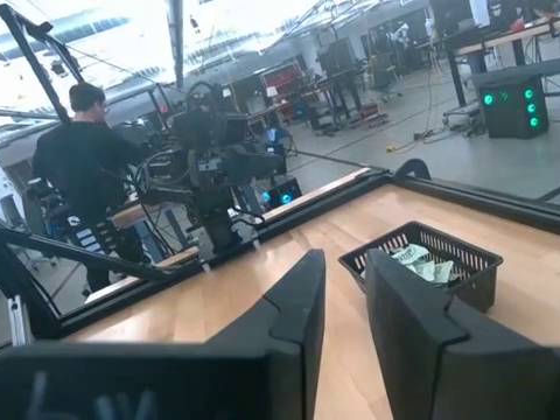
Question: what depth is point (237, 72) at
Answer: 14.0 ft

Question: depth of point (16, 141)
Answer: 12.4 ft

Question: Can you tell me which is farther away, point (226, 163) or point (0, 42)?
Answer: point (0, 42)

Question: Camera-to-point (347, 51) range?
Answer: 14.0 ft

